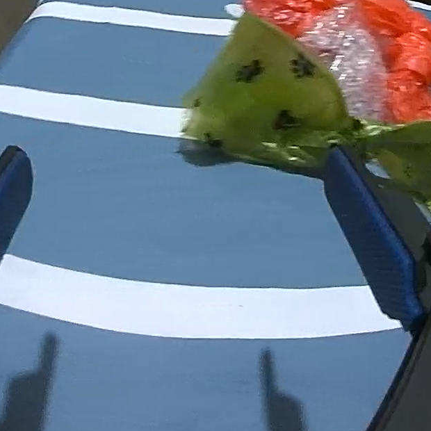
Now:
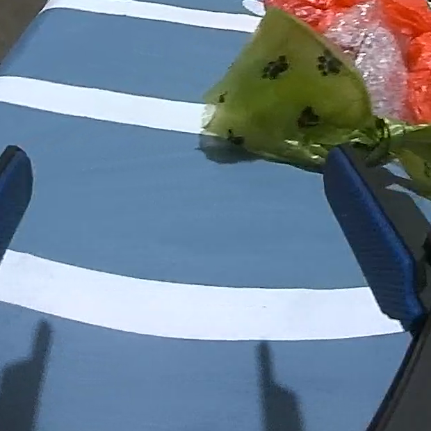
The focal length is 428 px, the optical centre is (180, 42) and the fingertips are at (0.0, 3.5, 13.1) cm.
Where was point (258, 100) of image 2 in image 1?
[234, 104]
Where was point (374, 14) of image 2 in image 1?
[353, 16]
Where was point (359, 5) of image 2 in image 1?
[336, 8]
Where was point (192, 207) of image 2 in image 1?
[174, 209]
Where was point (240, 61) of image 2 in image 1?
[215, 66]
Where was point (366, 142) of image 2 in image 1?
[343, 143]
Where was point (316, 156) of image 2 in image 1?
[294, 157]
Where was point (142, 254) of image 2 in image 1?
[130, 256]
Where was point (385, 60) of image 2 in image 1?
[364, 62]
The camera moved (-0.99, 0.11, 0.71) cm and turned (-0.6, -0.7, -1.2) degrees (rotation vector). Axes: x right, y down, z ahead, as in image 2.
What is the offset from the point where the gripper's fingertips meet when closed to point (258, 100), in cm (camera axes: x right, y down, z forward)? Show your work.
Match in image 1: (234, 104)
Lens distortion: too large to triangulate
Depth by eye ≈ 23.6 cm
Right of the camera = (x - centre x) * depth / focal length = (258 - 180) * 23.6 / 428 = 4.3 cm
Down from the camera = (y - centre y) * depth / focal length = (100 - 42) * 23.6 / 428 = 3.2 cm
From the fingertips = (right, down, depth) - fingertips = (4.3, 3.2, 23.6) - (0.0, 3.5, 13.1) = (4.3, -0.3, 10.5) cm
Would closing now pinch that exact spot? no
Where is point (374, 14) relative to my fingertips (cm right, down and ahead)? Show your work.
Match in image 1: (353, 16)
Lens distortion: too large to triangulate
Depth by eye ≈ 29.1 cm
Right of the camera ≈ 14.3 cm
Down from the camera ≈ -2.1 cm
From the fingertips = (right, down, depth) - fingertips = (14.3, -2.1, 29.1) - (0.0, 3.5, 13.1) = (14.3, -5.6, 16.0) cm
Would closing now pinch that exact spot? no
